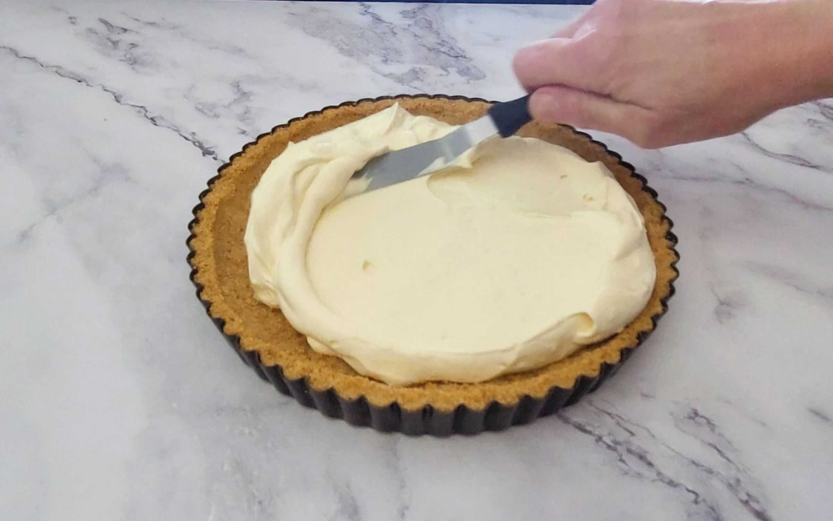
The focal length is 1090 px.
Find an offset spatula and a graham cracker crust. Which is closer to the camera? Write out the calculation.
Offset spatula: at (445, 145), depth ≈ 59.9 cm
Graham cracker crust: at (334, 373), depth ≈ 52.4 cm
Depths: 52.4 < 59.9
Closer: graham cracker crust
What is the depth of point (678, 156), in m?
0.701
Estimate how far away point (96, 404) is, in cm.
55.5
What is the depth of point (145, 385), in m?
0.563
